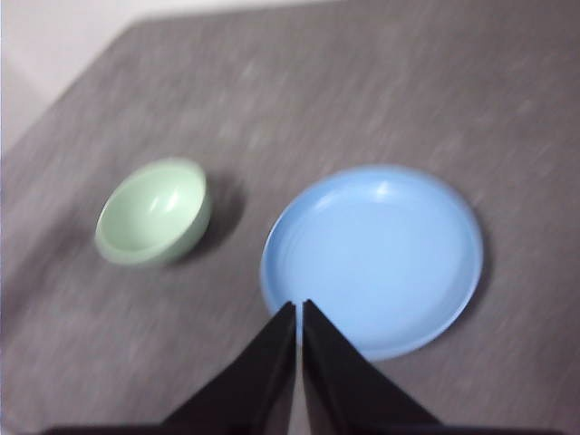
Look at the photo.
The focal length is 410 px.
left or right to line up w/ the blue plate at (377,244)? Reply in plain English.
To bring the tool in line with the blue plate, nudge it right.
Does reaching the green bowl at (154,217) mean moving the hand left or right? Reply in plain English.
In the photo, the green bowl is found to the left of the gripper.
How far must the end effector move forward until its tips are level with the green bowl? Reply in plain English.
The fingertips would draw level with the green bowl after a forward move of 38.1 cm.
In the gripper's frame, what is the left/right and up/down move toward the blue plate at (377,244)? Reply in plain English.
The sideways and vertical offset from the gripper's axis to the blue plate at (377,244) is 7.9 cm to the right and 10.1 cm down.
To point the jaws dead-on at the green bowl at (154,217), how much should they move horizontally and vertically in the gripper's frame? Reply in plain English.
To line the gripper up with the green bowl at (154,217) in its own frame, it should move 18.2 cm to the left and 11.8 cm down.
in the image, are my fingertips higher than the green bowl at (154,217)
No.
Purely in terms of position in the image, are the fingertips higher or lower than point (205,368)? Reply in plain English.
In the image, the fingertips appear higher than point (205,368).
